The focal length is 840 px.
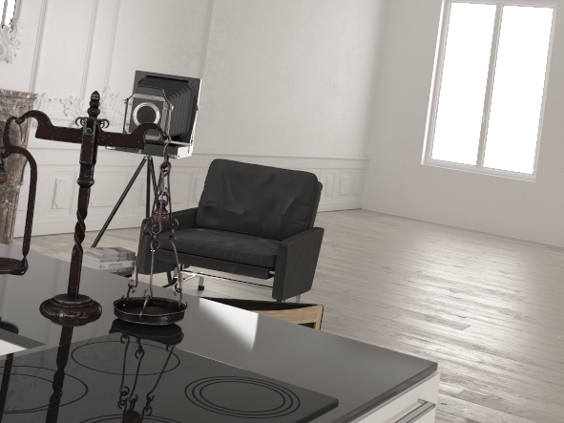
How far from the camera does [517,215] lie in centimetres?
1196

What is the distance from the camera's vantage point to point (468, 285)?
7.83 metres

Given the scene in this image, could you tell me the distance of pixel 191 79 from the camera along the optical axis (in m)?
6.34

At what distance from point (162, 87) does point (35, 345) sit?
467 cm

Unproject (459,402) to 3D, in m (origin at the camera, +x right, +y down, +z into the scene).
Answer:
(0.92, 0.98, 4.52)

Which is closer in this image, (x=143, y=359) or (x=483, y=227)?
(x=143, y=359)

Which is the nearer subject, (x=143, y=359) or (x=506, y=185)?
(x=143, y=359)

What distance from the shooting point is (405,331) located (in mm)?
5851

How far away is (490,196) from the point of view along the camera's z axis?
12.2 metres

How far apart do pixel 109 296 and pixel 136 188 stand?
6578mm

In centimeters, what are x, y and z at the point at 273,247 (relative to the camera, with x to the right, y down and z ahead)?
(-5, 22, 544)

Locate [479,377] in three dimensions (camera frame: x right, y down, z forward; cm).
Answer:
(114, 95, 501)

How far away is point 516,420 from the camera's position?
171 inches

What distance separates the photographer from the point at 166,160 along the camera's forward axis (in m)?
1.90

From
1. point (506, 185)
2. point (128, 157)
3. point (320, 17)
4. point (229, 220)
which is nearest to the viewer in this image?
point (229, 220)

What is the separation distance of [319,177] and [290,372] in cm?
1021

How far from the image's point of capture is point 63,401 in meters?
1.39

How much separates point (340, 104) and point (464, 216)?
96.7 inches

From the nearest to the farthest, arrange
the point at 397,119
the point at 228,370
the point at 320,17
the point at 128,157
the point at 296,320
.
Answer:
the point at 228,370 → the point at 296,320 → the point at 128,157 → the point at 320,17 → the point at 397,119

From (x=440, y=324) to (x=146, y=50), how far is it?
404 centimetres

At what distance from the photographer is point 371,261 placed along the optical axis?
850 centimetres

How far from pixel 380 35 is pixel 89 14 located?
6.23 m

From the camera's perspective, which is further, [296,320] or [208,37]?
[208,37]
